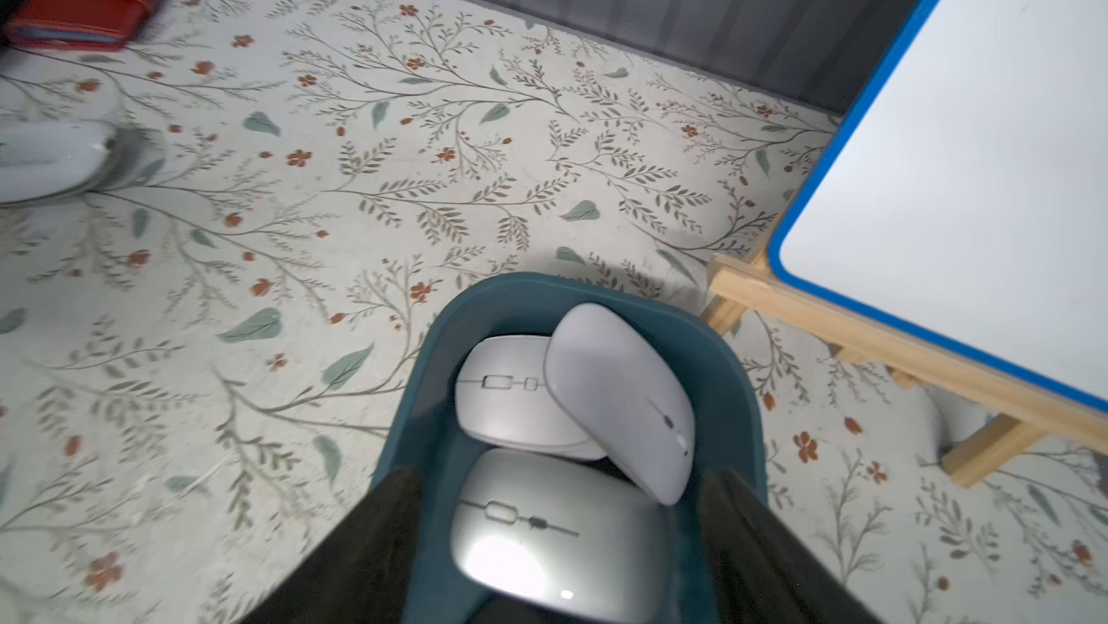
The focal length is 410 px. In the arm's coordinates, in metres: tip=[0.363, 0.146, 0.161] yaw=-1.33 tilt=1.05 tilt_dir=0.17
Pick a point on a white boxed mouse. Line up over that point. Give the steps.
White boxed mouse: pixel (508, 411)
Where the gripper would land: (533, 518)
Error right in the picture ≈ -0.016 m
Error up in the picture ≈ 0.045 m
Picture right, in the arm's axes = (cos(yaw), sin(yaw)) = (cos(-1.33), sin(-1.33)) = (0.238, -0.971)
Picture up, in the arm's axes = (-sin(yaw), cos(yaw)) = (0.971, 0.238)
Move = error right · picture right + error up · picture up = -0.016 · (0.238, -0.971) + 0.045 · (0.971, 0.238) = (0.040, 0.026) m
Target = tip + move = (0.363, 0.146) + (0.040, 0.026) = (0.403, 0.172) m
Distance to move = √(0.040² + 0.026²) = 0.048 m
Lined up before moving (within 0.02 m)? 0.048 ≥ 0.02, so no
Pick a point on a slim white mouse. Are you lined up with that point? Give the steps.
Slim white mouse: pixel (557, 533)
Where the gripper would land: (533, 518)
Error right in the picture ≈ 0.012 m
Error up in the picture ≈ -0.006 m
Picture right, in the arm's axes = (cos(yaw), sin(yaw)) = (cos(-1.33), sin(-1.33)) = (0.238, -0.971)
Picture up, in the arm's axes = (-sin(yaw), cos(yaw)) = (0.971, 0.238)
Move = error right · picture right + error up · picture up = 0.012 · (0.238, -0.971) + (-0.006) · (0.971, 0.238) = (-0.003, -0.013) m
Target = tip + move = (0.363, 0.146) + (-0.003, -0.013) = (0.360, 0.133) m
Distance to move = √((-0.003)² + (-0.013)²) = 0.013 m
Lined up (within 0.02 m)? 0.013 < 0.02, so yes
